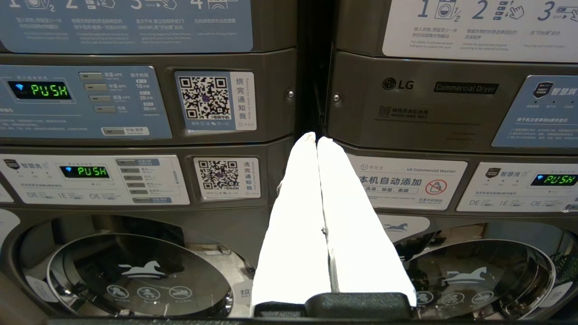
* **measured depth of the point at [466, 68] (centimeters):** 36.1
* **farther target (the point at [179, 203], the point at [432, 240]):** point at [432, 240]
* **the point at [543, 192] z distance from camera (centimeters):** 48.8
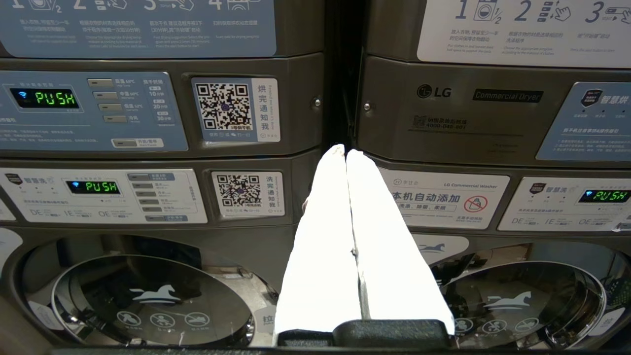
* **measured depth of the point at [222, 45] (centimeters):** 35.5
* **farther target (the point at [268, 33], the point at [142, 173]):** point at [142, 173]
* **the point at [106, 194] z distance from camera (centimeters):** 48.1
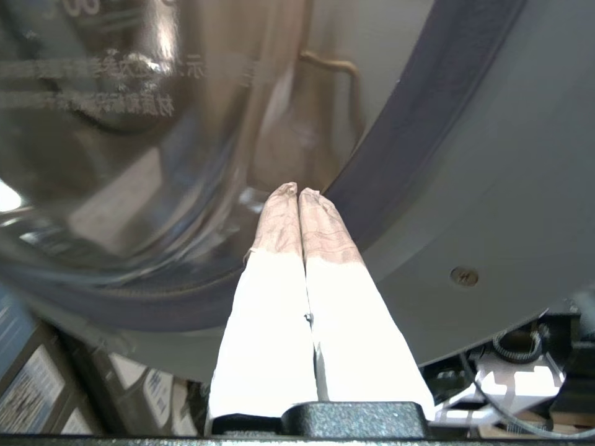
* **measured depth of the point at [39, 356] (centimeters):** 53.3
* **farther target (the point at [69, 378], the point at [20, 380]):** point at [69, 378]
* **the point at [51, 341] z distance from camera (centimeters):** 56.6
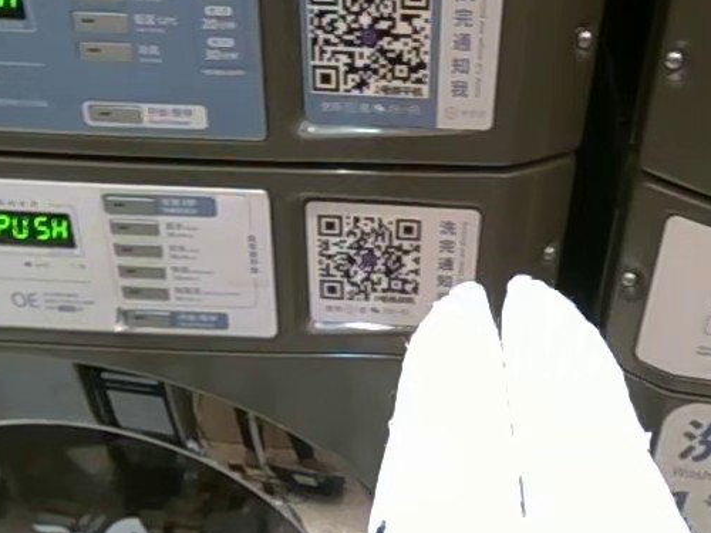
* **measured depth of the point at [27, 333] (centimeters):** 61.6
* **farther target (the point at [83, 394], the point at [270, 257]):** point at [83, 394]
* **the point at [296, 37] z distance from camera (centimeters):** 49.6
